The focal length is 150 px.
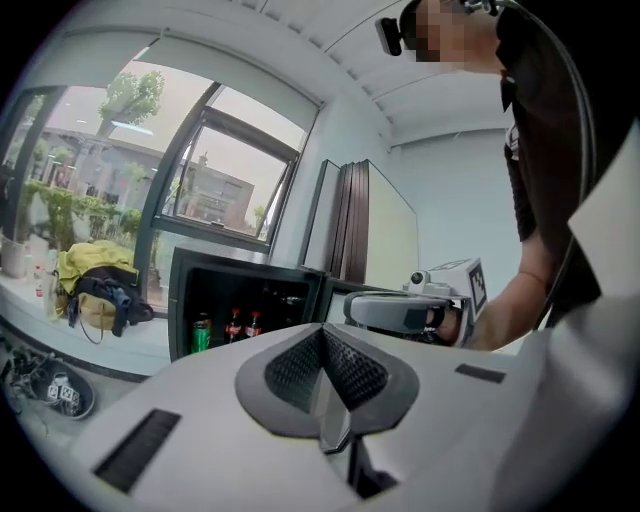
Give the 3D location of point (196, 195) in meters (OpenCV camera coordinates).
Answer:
(-0.920, -0.433, 0.889)

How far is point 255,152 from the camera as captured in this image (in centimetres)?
108.7

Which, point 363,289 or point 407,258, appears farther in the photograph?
point 407,258

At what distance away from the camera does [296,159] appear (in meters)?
1.206

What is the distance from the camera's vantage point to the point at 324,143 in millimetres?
1050

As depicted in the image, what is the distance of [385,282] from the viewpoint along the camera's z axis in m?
0.860

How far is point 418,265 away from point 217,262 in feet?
5.028

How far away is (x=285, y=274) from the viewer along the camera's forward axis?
38.9cm

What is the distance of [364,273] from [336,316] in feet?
1.126

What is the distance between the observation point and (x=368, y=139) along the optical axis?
54.13 inches

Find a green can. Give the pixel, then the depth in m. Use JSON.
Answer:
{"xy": [201, 333], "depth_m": 0.370}

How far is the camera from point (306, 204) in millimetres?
1019

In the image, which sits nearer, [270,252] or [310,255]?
[310,255]

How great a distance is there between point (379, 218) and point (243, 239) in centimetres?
97.6

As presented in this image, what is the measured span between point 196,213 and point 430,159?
230.6cm

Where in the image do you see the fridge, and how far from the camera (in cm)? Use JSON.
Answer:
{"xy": [251, 291], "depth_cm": 56.8}

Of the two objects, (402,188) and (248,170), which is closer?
(248,170)

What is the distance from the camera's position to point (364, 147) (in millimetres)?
1340

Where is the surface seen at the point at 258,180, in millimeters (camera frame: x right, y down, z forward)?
(-531, -626, 1158)
